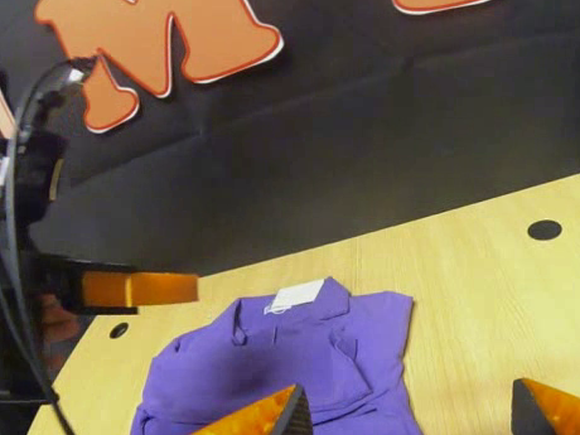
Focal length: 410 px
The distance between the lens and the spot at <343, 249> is 73.6 cm.
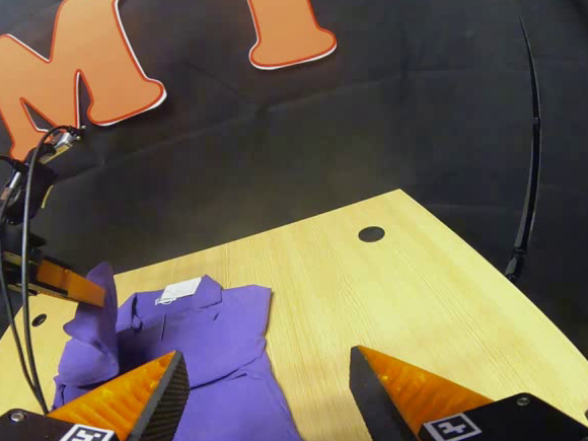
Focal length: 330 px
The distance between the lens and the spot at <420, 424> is 7.9 cm.
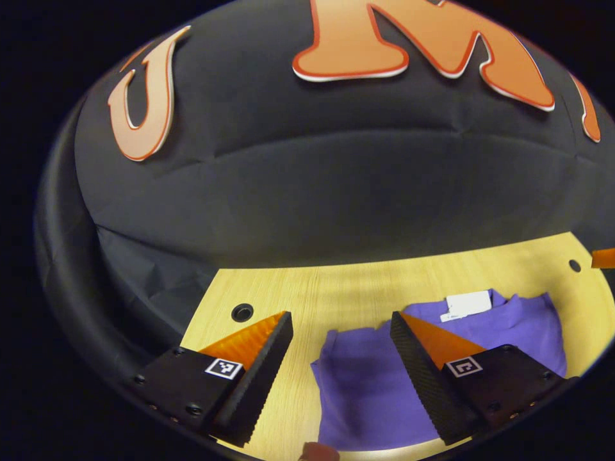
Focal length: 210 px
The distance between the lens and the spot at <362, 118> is 21.0 cm.
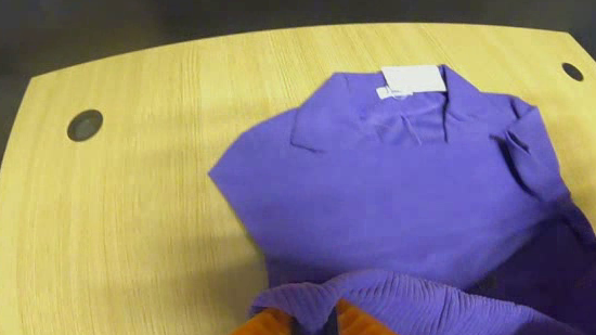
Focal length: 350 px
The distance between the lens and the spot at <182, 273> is 31.2 cm.
